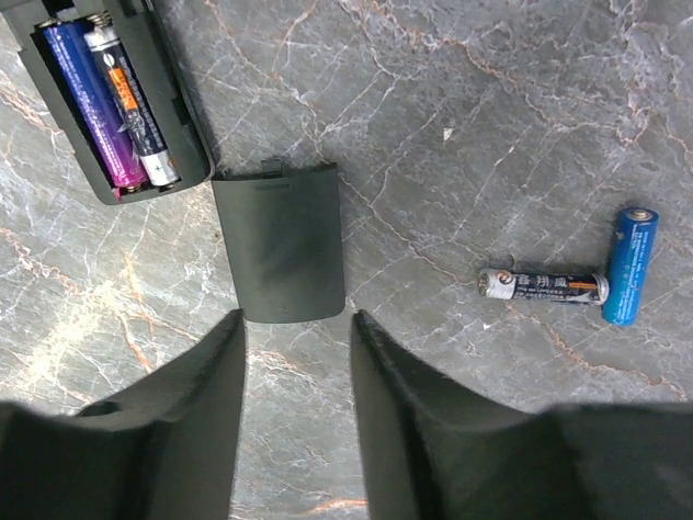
left/right distance from the fingertips to the bright blue battery at (636,229)
Use mm. Return JSON. Use signs: + is left. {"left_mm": -104}
how far in front of the tool tip is the black-orange battery at (501,284), along the approach
Use mm. Return JSON. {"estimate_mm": 13}
Could you tell me how far to the left or right the black-orange battery at (501,284) is from the fingers? Use mm. Return JSON. Use signs: + is left. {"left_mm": -67}
Forward gap along the gripper's axis between gripper tips and the bright blue battery at (636,229)? Use mm. Return JSON. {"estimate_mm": 18}
